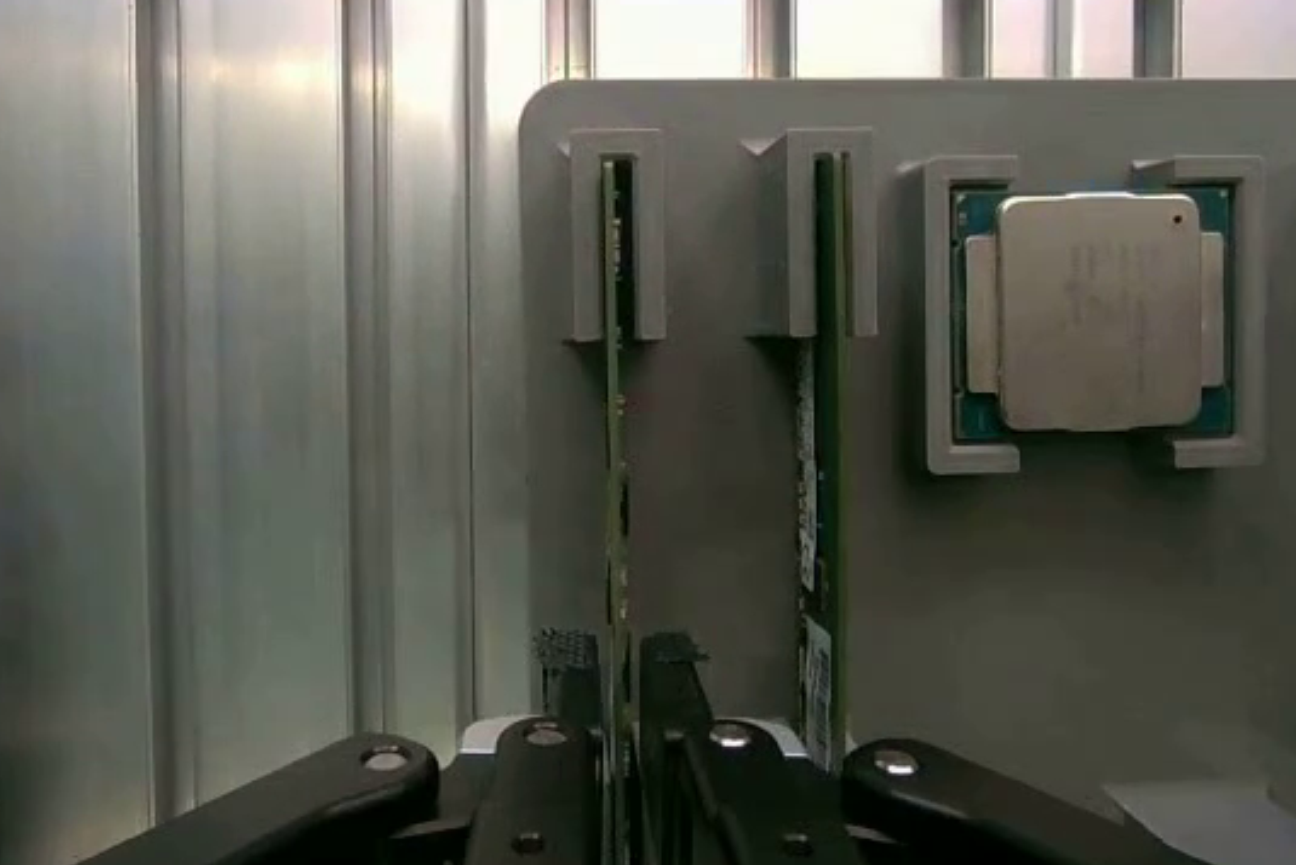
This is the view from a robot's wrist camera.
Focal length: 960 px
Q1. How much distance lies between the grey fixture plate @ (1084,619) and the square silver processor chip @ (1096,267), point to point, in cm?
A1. 7.1

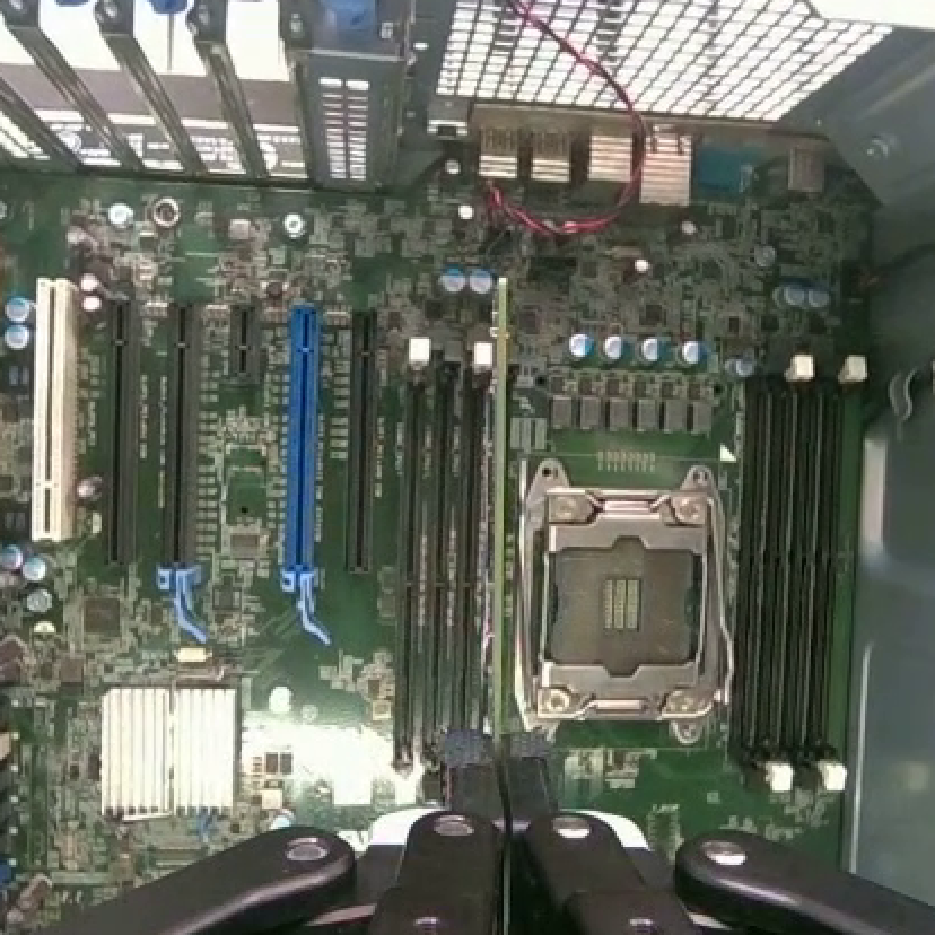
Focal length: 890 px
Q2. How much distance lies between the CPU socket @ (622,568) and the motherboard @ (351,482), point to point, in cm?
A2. 10.3

